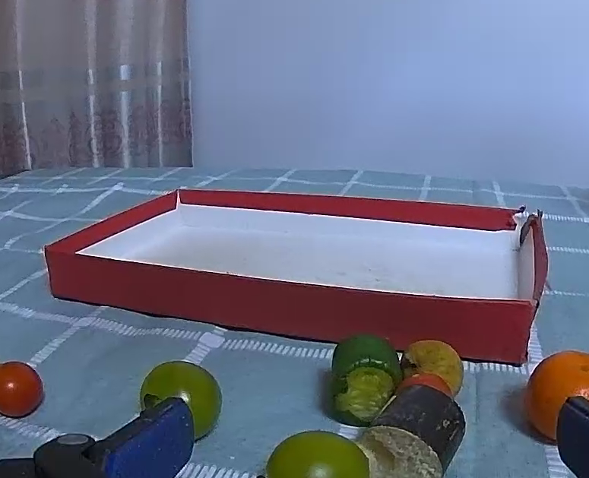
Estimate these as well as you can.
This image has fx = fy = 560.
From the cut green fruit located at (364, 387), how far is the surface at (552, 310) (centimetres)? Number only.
16.8
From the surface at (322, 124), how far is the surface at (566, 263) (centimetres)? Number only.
94.9
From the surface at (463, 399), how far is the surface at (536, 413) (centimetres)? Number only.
4.1
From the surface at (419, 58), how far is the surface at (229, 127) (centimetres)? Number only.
52.5
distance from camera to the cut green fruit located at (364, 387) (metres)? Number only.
0.229
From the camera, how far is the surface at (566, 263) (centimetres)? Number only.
41.0
